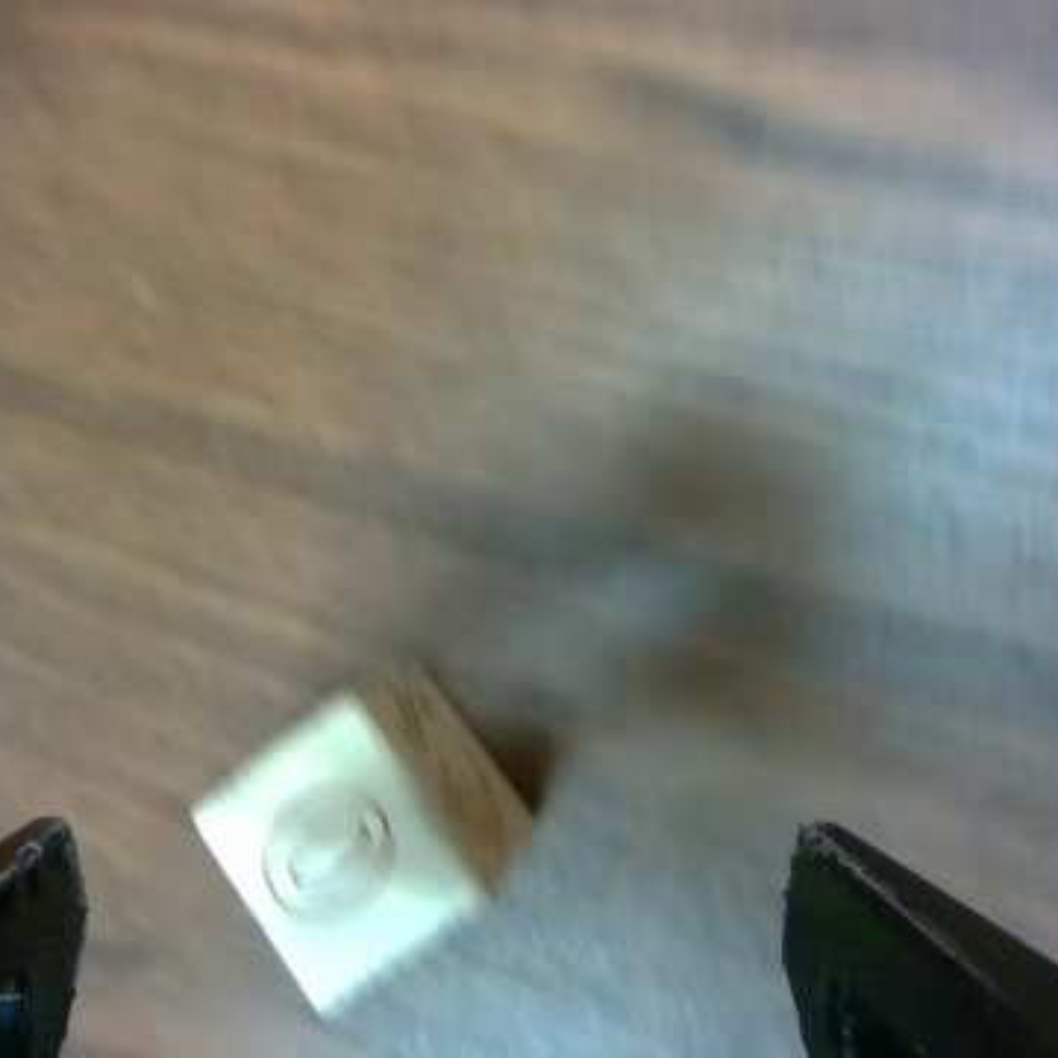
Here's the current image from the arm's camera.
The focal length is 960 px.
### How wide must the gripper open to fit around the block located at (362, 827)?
4.1cm

